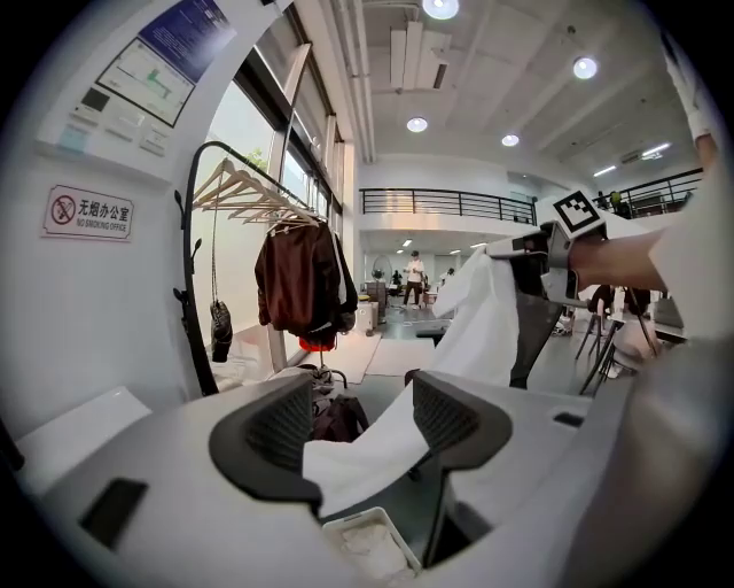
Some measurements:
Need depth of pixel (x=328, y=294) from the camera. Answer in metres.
0.988 m from the camera.
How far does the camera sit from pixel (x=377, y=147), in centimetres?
Pixel (x=377, y=147) sits about 446.1 cm away.
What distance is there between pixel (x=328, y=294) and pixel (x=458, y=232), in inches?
196.8 in or so.
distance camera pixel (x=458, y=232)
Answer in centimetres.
Roughly 459.1 cm from the viewpoint.
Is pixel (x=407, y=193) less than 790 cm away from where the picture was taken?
yes
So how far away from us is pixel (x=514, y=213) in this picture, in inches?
Looks like 163.2 in.
